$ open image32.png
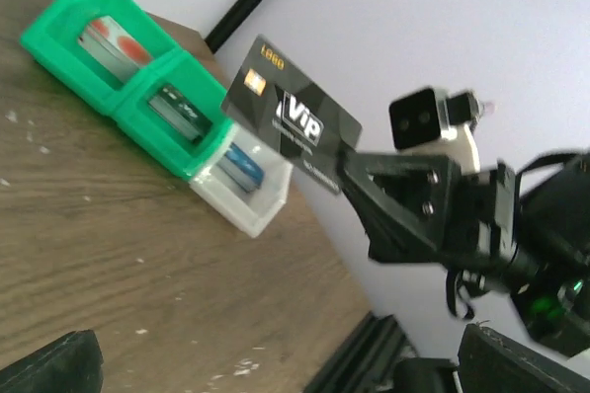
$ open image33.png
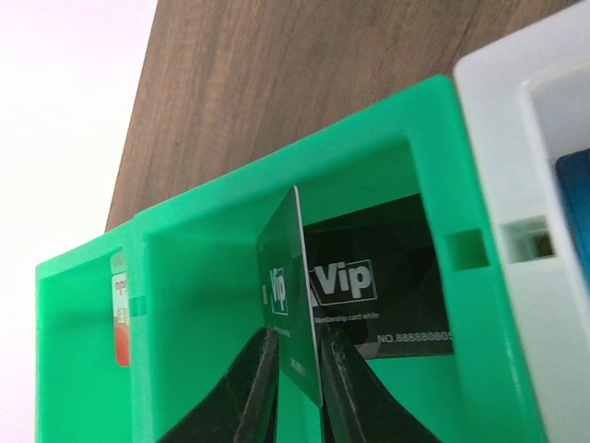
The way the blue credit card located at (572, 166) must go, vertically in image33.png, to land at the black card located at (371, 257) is down.
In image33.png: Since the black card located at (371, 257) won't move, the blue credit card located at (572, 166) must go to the left in the image to meet it.
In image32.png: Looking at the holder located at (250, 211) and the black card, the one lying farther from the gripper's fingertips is the holder.
